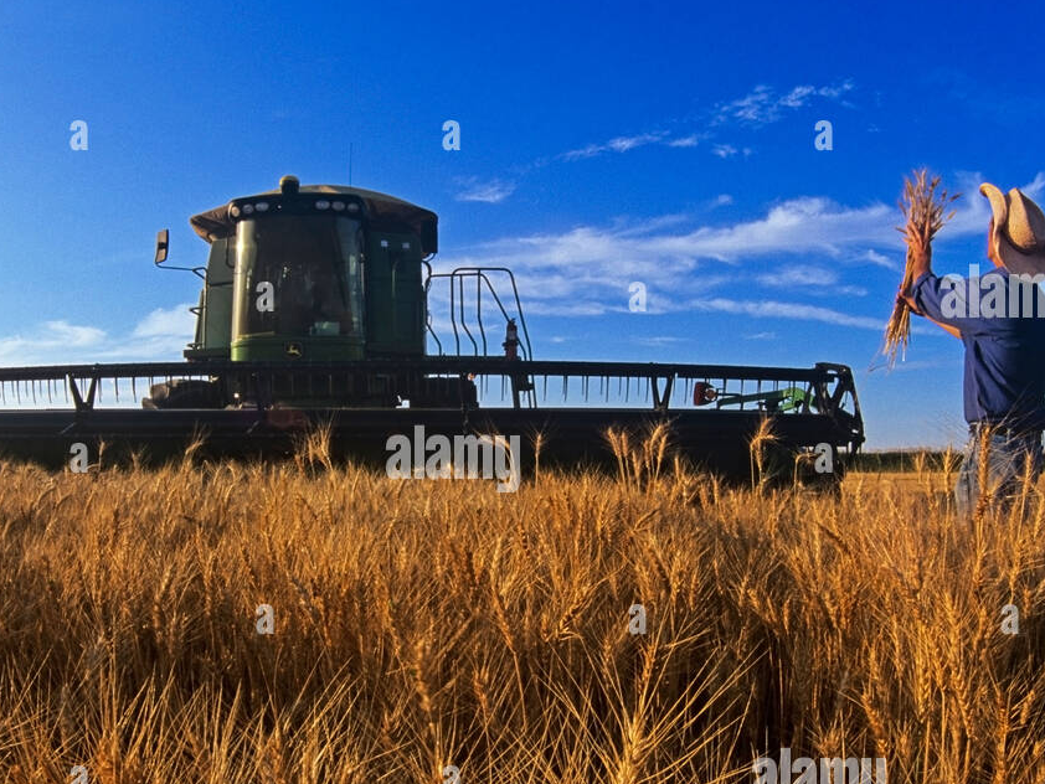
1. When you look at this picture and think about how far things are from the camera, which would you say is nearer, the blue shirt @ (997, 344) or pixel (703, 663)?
pixel (703, 663)
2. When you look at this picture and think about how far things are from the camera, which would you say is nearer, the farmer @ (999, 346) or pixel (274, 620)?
pixel (274, 620)
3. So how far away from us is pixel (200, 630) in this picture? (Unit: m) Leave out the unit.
2.24
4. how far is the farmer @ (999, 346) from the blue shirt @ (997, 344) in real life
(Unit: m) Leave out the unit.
0.01
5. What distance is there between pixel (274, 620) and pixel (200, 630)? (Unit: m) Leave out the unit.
0.21
